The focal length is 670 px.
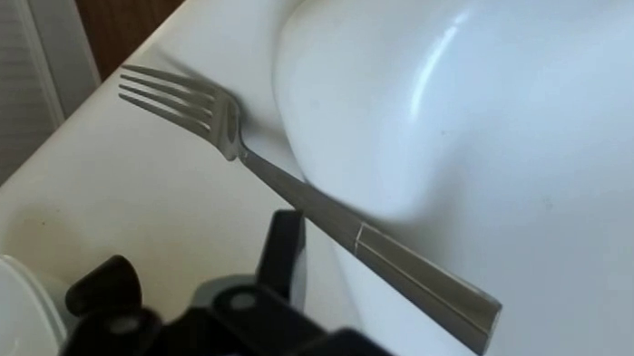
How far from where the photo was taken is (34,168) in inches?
16.77

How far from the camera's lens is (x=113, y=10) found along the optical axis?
2.072m

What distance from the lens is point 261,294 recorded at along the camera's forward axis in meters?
0.120

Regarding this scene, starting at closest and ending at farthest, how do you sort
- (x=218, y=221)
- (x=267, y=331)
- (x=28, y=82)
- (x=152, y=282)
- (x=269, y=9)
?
(x=267, y=331)
(x=269, y=9)
(x=218, y=221)
(x=152, y=282)
(x=28, y=82)

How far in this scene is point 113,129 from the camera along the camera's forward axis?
35.8 cm

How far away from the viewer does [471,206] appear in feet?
0.788

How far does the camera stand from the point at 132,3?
1.997 m

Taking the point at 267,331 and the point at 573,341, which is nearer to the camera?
the point at 267,331

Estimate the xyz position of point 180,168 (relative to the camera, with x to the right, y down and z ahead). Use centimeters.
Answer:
(-6.5, -0.4, 32.3)

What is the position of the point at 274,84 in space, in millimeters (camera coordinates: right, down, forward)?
(-16, -35, 250)

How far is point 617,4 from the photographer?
207 millimetres

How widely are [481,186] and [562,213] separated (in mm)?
44

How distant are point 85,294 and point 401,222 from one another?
0.198 meters

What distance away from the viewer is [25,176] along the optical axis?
43.5 cm

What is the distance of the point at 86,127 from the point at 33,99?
1830 millimetres

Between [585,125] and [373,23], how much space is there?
0.094 meters

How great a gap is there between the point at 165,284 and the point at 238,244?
64 millimetres

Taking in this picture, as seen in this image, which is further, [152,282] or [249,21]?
[152,282]

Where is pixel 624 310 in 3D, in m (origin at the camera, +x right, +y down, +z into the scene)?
(0.123, 0.053, 0.261)

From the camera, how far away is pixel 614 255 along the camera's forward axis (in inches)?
10.39

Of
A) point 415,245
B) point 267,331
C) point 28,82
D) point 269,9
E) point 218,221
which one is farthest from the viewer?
point 28,82

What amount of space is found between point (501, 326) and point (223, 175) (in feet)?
0.453

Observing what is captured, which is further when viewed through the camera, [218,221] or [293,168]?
[218,221]
